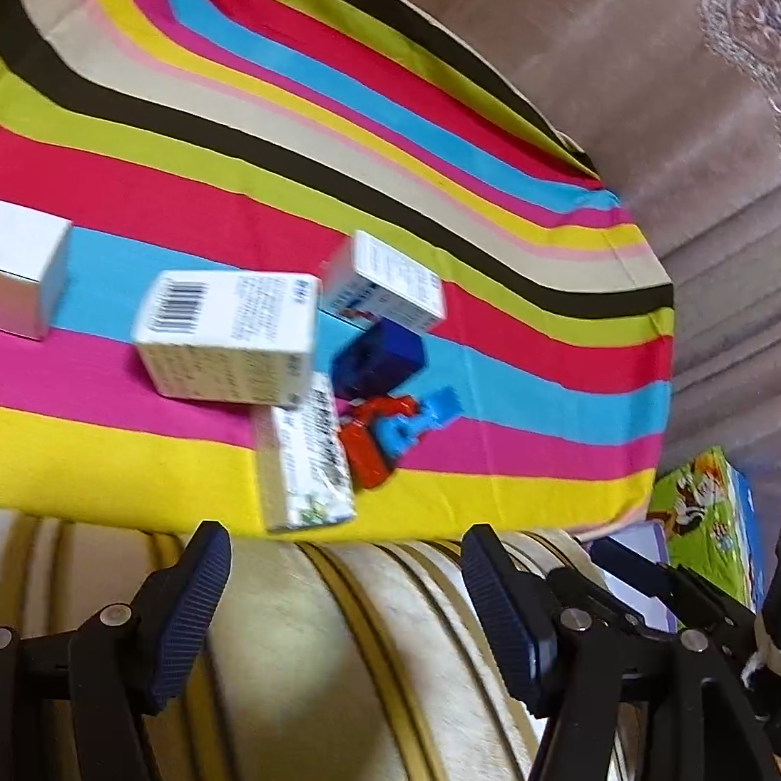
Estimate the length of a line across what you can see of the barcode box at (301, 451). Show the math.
Actual size ≈ 3.8 cm
Edges: (257, 457), (341, 446)
Size in the image = √((341 − 257)² + (457 − 446)²) = 85 px
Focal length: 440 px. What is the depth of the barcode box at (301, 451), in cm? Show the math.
Distance from the camera = focal length × actual size / size in the image = 440 × 3.8 / 85 = 19.7 cm
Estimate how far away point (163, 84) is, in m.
0.259
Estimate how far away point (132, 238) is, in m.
0.202
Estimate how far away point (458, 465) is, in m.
0.283
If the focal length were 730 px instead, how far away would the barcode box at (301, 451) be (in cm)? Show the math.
Distance from the camera = focal length × actual size / size in the image = 730 × 3.8 / 85 = 32.6 cm
